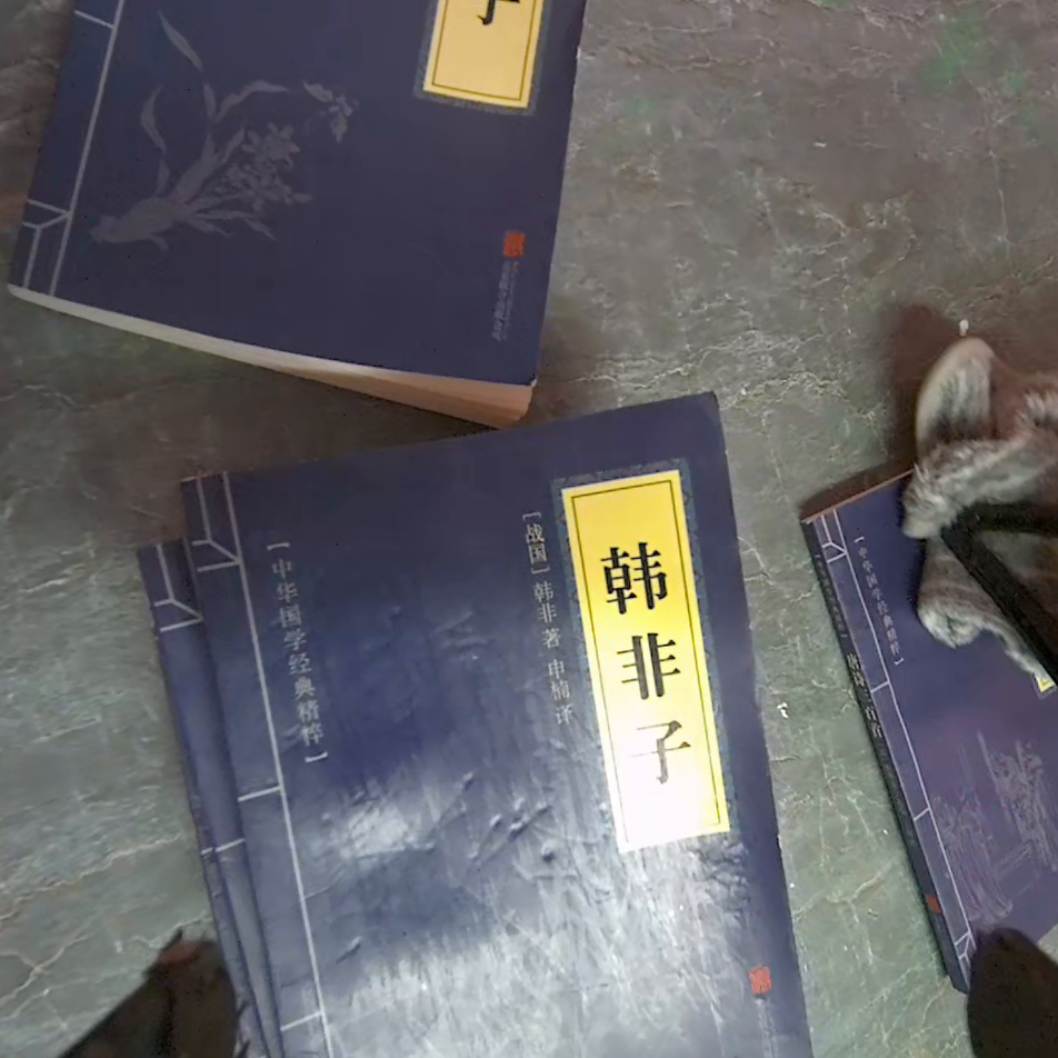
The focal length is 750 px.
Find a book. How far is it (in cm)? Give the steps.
Pixel: (303, 161)
Edges: (58, 86), (563, 157)
Span in the image = √((563 - 58)² + (157 - 86)²) = 510 px
Real span ≈ 13.0 cm
Depth = focal length · real span / span in the image = 750 · 13.0 / 510 = 19.1 cm
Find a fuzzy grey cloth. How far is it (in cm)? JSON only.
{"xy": [1007, 439], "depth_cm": 27.1}
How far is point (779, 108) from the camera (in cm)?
29.7
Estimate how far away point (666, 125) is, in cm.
27.4
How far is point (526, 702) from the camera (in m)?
0.180
